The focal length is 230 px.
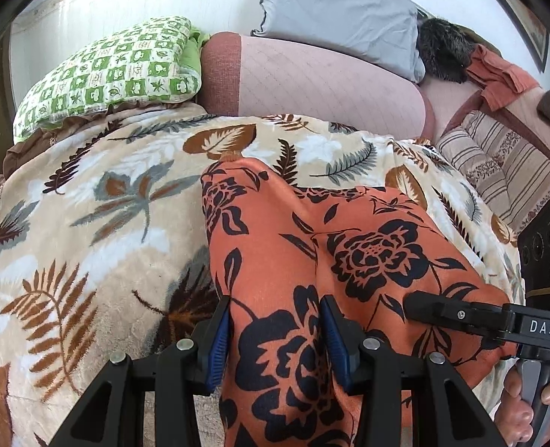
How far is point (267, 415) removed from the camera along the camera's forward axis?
0.066 metres

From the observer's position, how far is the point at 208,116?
45.7 cm

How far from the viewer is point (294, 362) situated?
0.266ft

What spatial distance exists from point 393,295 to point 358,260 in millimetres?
37

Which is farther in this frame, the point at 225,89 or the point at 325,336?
the point at 225,89

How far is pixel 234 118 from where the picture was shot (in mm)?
475

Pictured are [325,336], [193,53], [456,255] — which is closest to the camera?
[325,336]

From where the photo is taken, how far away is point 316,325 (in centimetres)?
9.9

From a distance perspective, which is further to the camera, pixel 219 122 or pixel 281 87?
pixel 281 87

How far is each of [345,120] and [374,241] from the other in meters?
0.530

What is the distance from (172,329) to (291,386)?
0.127 metres

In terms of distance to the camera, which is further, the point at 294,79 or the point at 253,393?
the point at 294,79

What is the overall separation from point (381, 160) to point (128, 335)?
51.8cm

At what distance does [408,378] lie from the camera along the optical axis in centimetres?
5.8

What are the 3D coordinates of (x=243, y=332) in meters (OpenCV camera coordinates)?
(-0.014, 0.046, 0.089)

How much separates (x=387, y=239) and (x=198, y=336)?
0.461 feet

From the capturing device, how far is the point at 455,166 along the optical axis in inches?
23.25

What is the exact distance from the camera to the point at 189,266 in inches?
8.16

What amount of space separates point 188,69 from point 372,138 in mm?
473

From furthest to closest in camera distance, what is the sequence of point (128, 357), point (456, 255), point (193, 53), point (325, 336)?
point (193, 53)
point (456, 255)
point (325, 336)
point (128, 357)

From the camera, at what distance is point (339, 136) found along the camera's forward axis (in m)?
0.483

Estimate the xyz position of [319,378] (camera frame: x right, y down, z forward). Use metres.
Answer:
(0.020, 0.067, 0.082)

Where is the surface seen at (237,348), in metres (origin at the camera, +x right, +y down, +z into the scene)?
(-0.016, 0.053, 0.087)
